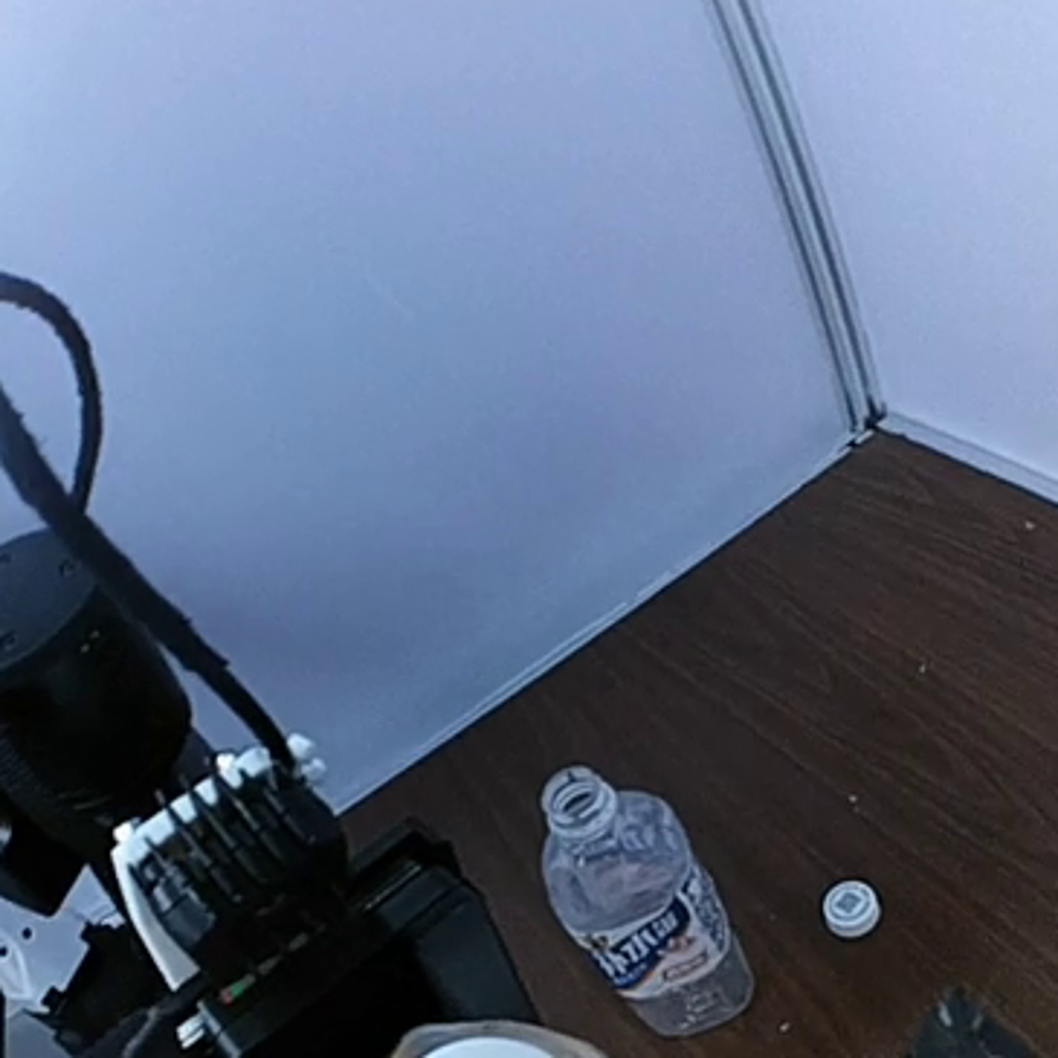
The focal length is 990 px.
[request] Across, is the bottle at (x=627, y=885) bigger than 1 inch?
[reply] Yes
